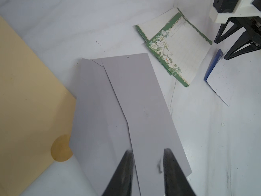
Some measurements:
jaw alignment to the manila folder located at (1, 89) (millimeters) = left 183, then up 5
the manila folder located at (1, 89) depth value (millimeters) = 165
